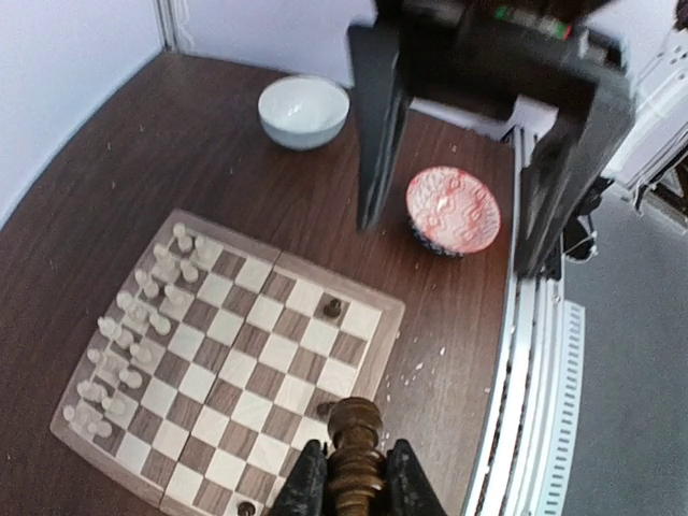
What's the depth to the spot at pixel (x=137, y=169), in centimetres? Round it. Digits only.
Answer:
43
What's the depth to the spot at pixel (x=262, y=368), in centimetres? Round it. Digits only.
Answer:
32
What's the depth to the spot at pixel (x=219, y=438), in centimetres? Round it. Digits only.
Answer:
29
What's the depth to the spot at pixel (x=611, y=74), in centimetres? Round it. Digits only.
Answer:
10
What's the depth to the spot at pixel (x=198, y=420), in centimetres? Round it. Digits only.
Answer:
29
What's the depth to the spot at pixel (x=492, y=463), in centimetres? Round it. Digits only.
Answer:
33
